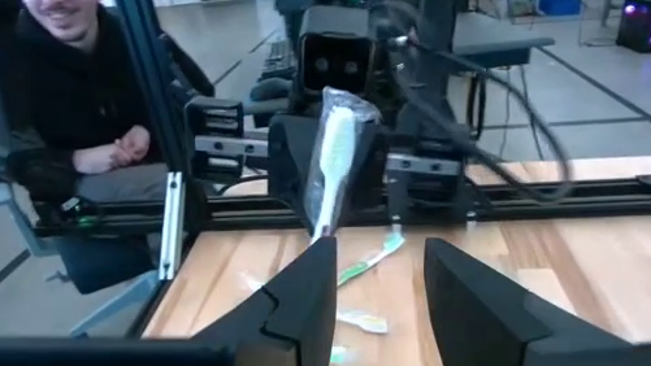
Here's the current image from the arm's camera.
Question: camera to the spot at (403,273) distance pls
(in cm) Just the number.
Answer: 54.3

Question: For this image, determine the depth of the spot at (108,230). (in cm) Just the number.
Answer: 70.9

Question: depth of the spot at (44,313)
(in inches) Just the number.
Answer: 65.9

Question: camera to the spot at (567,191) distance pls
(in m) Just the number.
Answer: 0.632

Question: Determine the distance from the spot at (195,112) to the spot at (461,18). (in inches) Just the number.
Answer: 46.8

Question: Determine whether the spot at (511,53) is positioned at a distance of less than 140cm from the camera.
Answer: Yes.

